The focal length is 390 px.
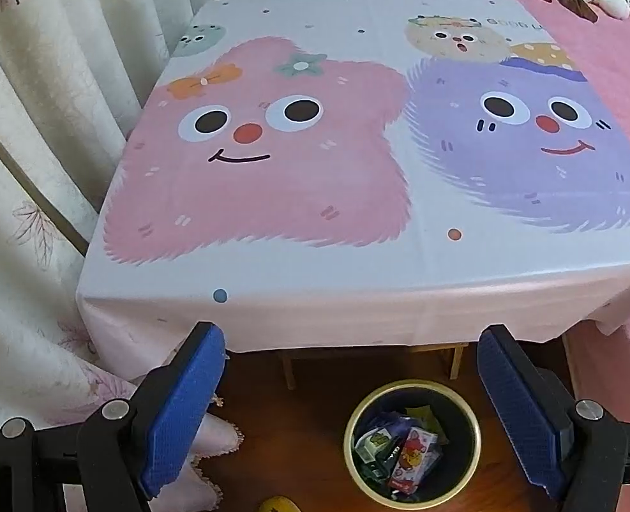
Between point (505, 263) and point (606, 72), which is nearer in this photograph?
point (505, 263)

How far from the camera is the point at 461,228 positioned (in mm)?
378

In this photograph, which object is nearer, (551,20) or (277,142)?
(277,142)

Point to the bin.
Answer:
(355, 455)

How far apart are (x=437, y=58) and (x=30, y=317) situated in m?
0.652

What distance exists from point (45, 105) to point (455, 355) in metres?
0.959

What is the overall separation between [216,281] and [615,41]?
4.315 feet

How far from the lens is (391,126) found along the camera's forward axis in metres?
0.460

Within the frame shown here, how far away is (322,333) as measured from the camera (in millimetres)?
415

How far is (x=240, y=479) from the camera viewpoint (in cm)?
84.7

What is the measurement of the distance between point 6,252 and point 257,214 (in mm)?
273

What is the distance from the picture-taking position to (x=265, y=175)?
17.25 inches

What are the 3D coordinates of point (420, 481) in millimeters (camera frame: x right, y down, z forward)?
(208, 469, 707)

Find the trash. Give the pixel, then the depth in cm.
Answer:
(399, 444), 74.9 cm

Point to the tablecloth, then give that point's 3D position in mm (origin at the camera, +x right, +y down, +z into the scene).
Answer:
(306, 188), at (-9, -72, 424)

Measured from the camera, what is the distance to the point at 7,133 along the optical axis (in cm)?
29.3

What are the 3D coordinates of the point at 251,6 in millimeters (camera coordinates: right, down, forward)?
(-140, -507, 695)

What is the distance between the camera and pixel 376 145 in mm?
446

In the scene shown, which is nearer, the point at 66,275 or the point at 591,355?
the point at 66,275

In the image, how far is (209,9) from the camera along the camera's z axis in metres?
0.714

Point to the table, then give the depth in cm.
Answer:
[334, 304], 36.6 cm
